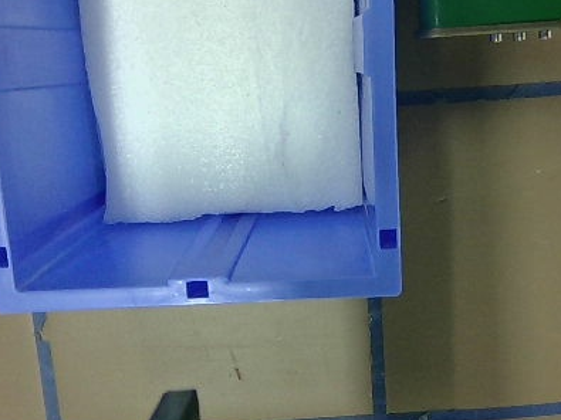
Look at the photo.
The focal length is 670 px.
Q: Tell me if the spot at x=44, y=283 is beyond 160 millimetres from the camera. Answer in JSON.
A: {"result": true}
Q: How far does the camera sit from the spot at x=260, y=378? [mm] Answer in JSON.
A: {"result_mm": 512}
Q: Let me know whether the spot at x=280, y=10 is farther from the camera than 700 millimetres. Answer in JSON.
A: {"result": false}
